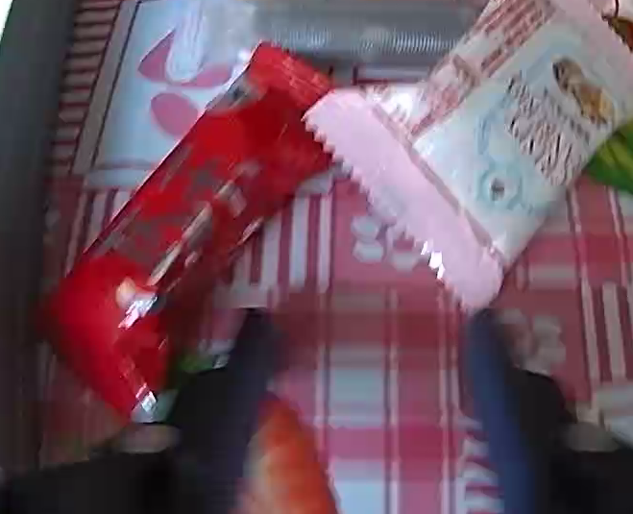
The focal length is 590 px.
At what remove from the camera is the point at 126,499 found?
7.4 centimetres

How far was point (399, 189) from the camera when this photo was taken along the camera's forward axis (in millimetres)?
124

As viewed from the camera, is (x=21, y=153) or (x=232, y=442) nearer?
(x=232, y=442)

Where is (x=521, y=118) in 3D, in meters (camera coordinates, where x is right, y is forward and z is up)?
(0.045, 0.121, 0.030)

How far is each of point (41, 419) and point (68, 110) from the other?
86 millimetres

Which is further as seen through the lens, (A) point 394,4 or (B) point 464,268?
(A) point 394,4

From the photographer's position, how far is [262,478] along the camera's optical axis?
0.395ft

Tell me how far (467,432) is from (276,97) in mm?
87

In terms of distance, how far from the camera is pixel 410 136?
12.1 cm

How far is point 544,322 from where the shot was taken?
0.416ft

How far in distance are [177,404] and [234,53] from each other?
10.3cm

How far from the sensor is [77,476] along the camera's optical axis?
0.08 metres

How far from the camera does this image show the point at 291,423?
0.12m

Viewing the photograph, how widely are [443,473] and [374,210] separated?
6.3 centimetres

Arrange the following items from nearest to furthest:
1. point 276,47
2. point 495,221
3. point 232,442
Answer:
point 232,442, point 495,221, point 276,47

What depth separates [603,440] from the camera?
0.269ft

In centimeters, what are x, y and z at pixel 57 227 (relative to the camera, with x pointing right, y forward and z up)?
(-6.8, 14.4, 0.6)

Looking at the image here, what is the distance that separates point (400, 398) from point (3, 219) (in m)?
0.10

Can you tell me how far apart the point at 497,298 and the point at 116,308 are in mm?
83

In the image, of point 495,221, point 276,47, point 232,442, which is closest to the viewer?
point 232,442

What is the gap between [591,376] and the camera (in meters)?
0.12

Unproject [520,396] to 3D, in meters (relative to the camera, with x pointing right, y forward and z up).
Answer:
(0.034, 0.094, -0.024)
